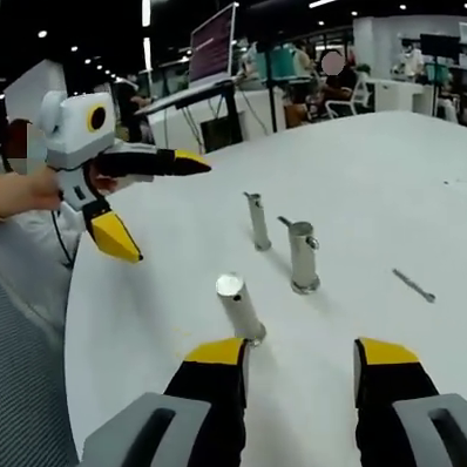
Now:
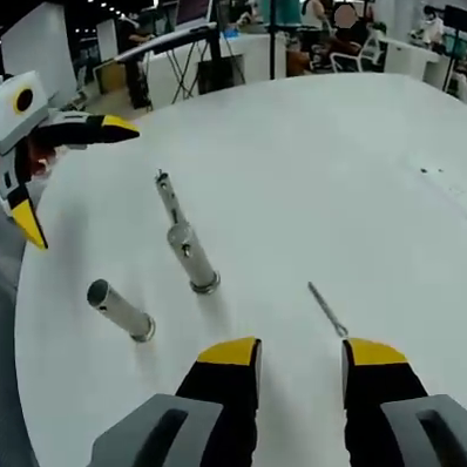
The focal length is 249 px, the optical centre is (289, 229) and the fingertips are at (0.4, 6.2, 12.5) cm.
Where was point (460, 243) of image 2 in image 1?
out of view
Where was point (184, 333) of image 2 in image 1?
[298, 330]
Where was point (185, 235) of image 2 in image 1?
[310, 230]
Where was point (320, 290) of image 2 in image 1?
[405, 274]
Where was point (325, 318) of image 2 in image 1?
[420, 298]
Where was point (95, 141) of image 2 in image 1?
[165, 173]
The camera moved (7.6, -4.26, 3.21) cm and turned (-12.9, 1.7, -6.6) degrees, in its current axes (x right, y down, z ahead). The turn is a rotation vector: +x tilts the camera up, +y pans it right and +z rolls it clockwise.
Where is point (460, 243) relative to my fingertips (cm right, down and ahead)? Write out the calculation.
Match in image 1: out of view, so can't triangulate
Depth: about 22.4 cm
Right of the camera: about 18.6 cm
Down from the camera: about 1.5 cm
Offset = (right, down, depth) - fingertips = (18.6, 1.5, 22.4) - (0.4, 6.2, 12.5) = (18.2, -4.7, 9.9) cm
Between the fingers? no
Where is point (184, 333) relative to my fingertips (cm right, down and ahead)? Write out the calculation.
Match in image 1: (298, 330)
Lens distortion: too large to triangulate
Depth: about 16.6 cm
Right of the camera: about -8.0 cm
Down from the camera: about 8.0 cm
Offset = (right, down, depth) - fingertips = (-8.0, 8.0, 16.6) - (0.4, 6.2, 12.5) = (-8.4, 1.8, 4.1) cm
Between the fingers? no
